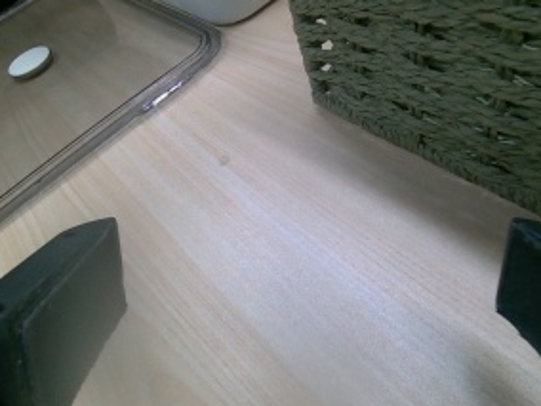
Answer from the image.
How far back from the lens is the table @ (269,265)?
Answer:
156 mm.
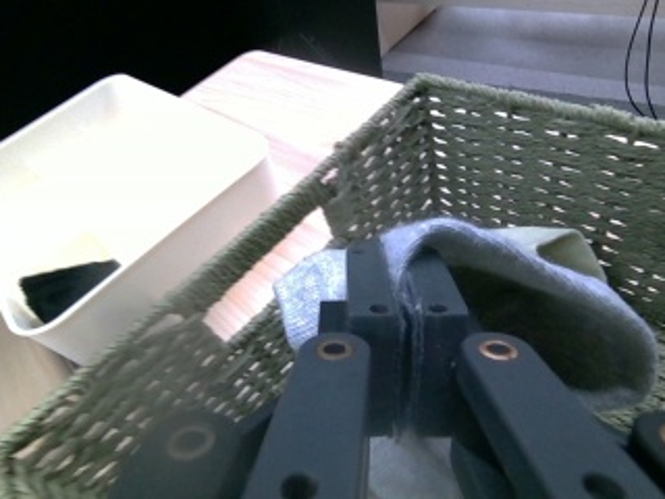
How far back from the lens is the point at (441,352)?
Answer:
77 mm.
